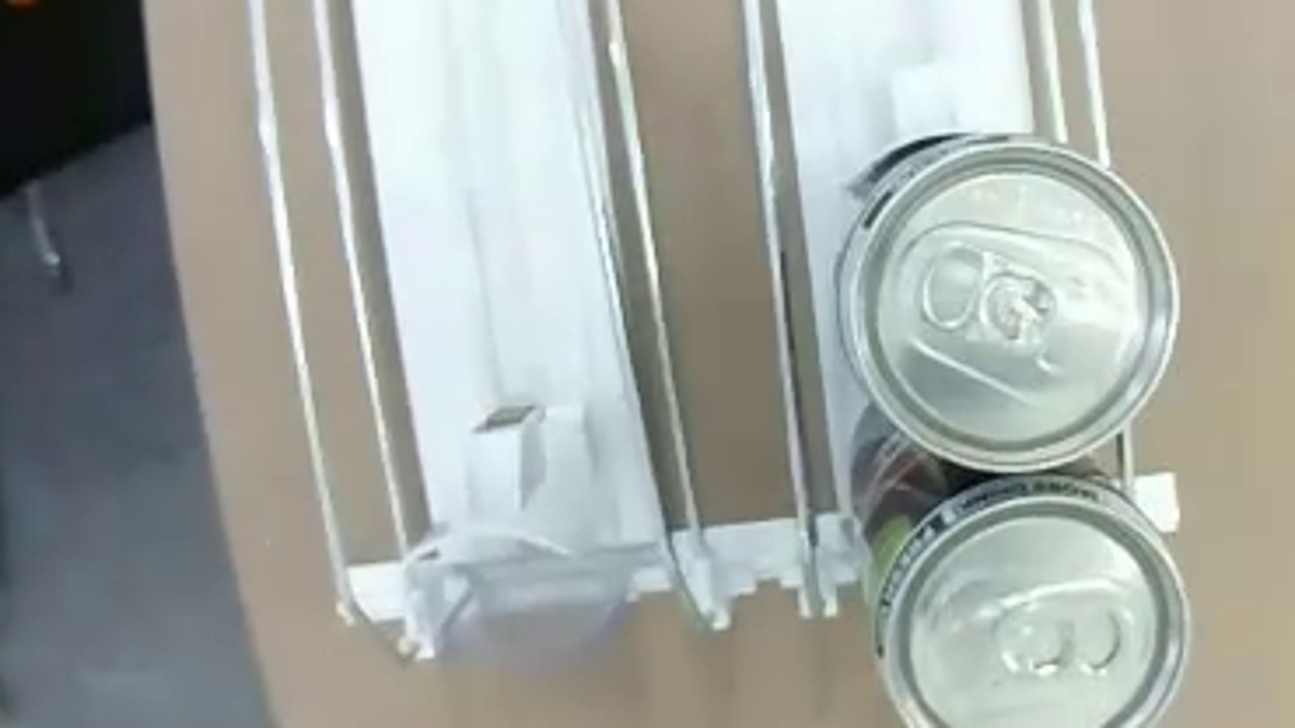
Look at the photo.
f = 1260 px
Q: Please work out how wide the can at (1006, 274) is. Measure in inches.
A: 2.2
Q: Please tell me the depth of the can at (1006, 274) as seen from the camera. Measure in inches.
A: 7.9
